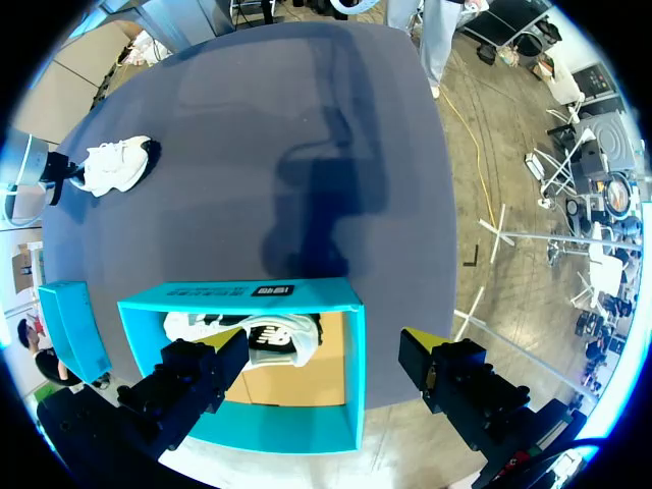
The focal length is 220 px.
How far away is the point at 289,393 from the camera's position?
375mm

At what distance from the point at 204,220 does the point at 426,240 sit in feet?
1.344

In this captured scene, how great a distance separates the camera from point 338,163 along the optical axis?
1.148 ft

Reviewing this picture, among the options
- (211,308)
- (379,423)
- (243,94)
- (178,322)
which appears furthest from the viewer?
(379,423)

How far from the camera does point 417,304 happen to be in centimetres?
37.8

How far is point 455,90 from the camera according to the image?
1099 mm

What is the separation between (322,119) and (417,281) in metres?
0.347

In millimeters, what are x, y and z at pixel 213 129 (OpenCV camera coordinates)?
(-216, -234, 333)

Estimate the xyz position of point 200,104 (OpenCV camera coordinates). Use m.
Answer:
(-0.265, -0.310, 0.324)

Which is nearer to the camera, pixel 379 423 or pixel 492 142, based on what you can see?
pixel 492 142

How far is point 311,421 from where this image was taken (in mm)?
336

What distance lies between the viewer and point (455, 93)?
1.101 m

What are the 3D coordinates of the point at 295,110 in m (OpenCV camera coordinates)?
(-0.053, -0.258, 0.338)

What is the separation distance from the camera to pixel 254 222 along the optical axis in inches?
13.86

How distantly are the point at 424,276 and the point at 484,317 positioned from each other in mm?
1453

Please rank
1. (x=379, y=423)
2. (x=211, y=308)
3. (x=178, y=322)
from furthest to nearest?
(x=379, y=423), (x=178, y=322), (x=211, y=308)

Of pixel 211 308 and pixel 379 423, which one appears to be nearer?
pixel 211 308

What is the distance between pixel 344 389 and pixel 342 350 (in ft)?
0.334

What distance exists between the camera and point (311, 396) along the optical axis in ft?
1.238

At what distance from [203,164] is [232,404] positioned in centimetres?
51.7

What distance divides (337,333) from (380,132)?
378 millimetres

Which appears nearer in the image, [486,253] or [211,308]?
[211,308]

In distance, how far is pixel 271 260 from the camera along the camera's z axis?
0.358 metres
